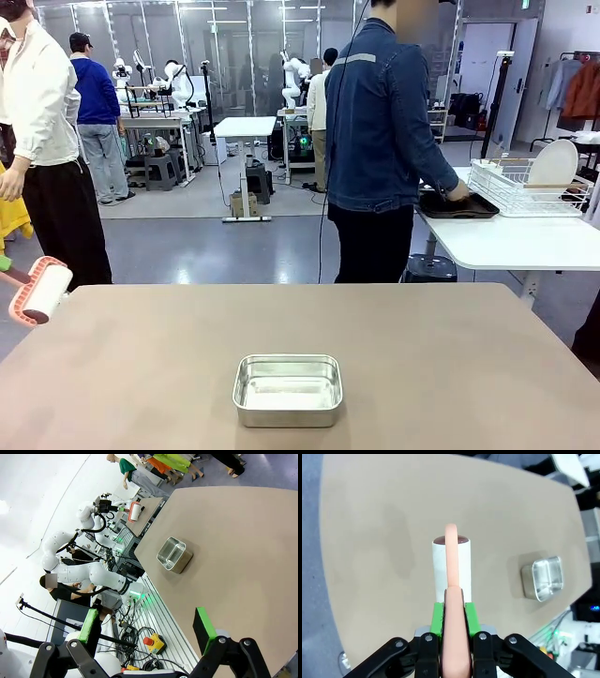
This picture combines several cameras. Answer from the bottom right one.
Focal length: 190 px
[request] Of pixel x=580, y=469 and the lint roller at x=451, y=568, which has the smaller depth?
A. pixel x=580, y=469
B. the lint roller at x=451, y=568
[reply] B.
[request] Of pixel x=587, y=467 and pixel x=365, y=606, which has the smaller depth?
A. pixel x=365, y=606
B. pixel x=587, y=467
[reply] A.
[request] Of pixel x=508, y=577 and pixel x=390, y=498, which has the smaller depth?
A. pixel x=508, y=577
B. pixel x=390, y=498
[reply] B.
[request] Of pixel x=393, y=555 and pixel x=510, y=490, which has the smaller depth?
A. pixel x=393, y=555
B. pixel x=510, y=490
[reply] A.
